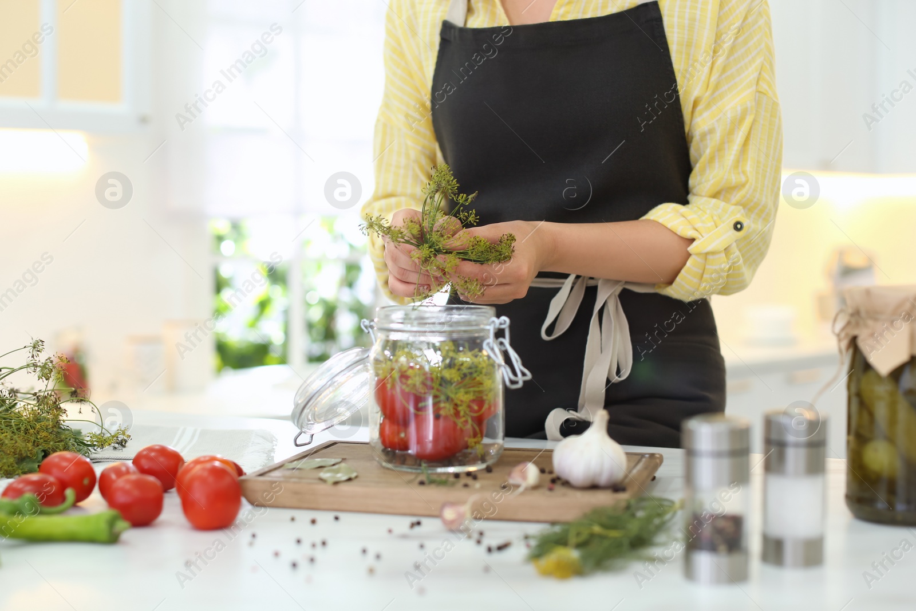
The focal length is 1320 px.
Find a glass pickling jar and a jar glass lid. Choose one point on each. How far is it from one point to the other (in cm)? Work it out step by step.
Glass pickling jar: at (421, 387), depth ≈ 124.9 cm
Jar glass lid: at (334, 391), depth ≈ 141.1 cm
Offset across the image ≈ 9.9 cm
Depth offset = 141.1 - 124.9 = 16.2 cm
Distance = √(offset across the image² + depth offset²) = √(9.9² + 16.2²) = 19.0 cm
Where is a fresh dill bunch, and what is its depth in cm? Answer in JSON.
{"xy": [442, 235], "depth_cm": 131.0}
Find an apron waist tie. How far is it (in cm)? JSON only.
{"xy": [597, 345], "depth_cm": 155.2}
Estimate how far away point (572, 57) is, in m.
1.630
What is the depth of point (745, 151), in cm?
155.5
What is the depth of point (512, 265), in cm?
136.0
